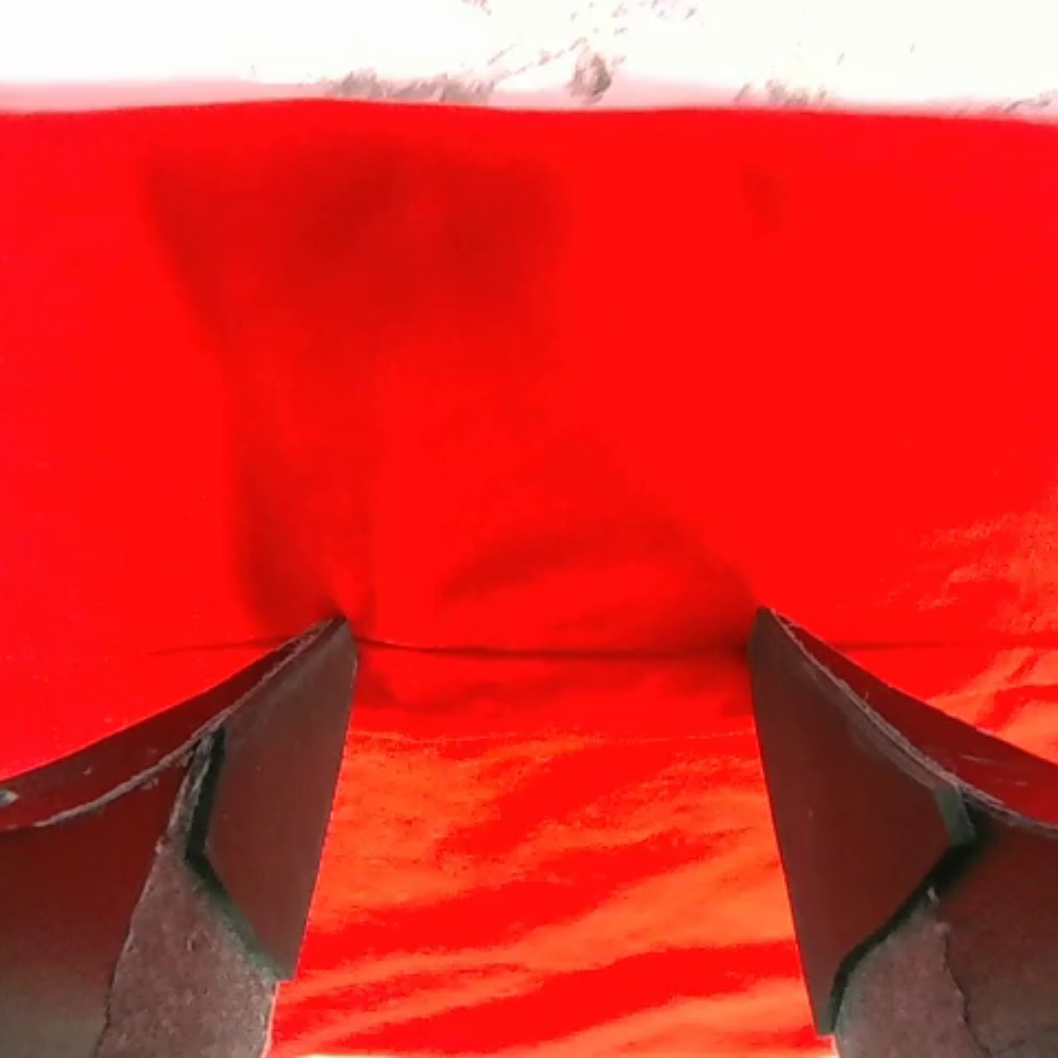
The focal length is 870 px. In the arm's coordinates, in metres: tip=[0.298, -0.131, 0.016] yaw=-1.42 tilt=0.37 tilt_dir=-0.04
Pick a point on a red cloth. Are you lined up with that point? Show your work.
Red cloth: pixel (536, 395)
Spot straight below the gripper: (546, 640)
Error right in the picture: about -0.001 m
Error up in the picture: about 0.045 m
Picture right, in the arm's axes = (cos(yaw), sin(yaw)) = (cos(-1.42), sin(-1.42)) = (0.150, -0.989)
Picture up, in the arm's axes = (-sin(yaw), cos(yaw)) = (0.989, 0.150)
Move = error right * picture right + error up * picture up = -0.001 * (0.150, -0.989) + 0.045 * (0.989, 0.150) = (0.044, 0.008) m
New position = tip + move = (0.298, -0.131) + (0.044, 0.008) = (0.342, -0.123) m
Distance to move = sqrt(0.044^2 + 0.008^2) = 0.045 m
Lined up (within 0.02 m)? 0.045 >= 0.02, so no
